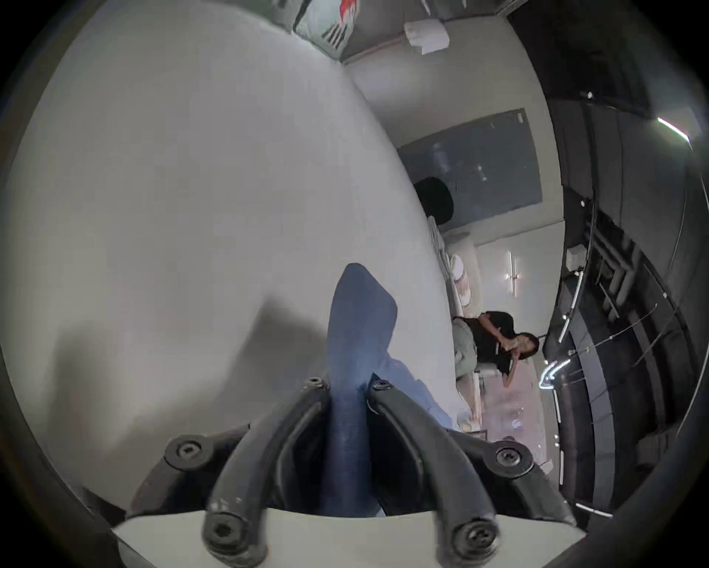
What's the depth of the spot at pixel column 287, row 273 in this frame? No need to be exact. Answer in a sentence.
In this image, the depth of the spot at pixel column 287, row 273 is roughly 6 inches.
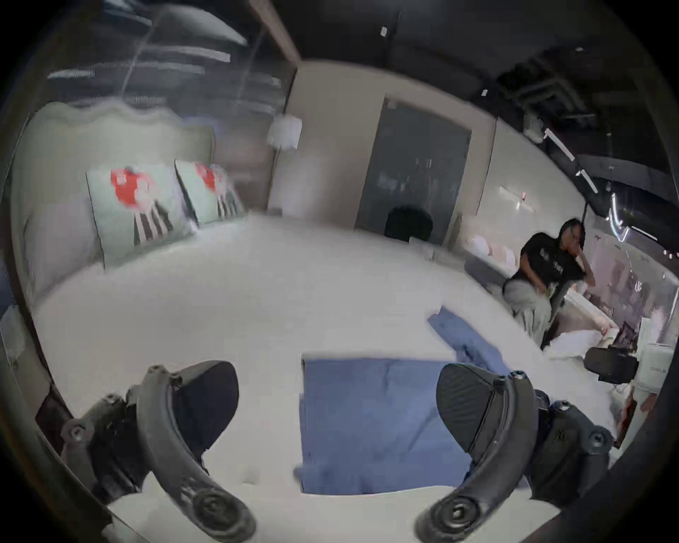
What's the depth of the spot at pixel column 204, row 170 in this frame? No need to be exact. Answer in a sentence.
In this image, the depth of the spot at pixel column 204, row 170 is roughly 34 inches.
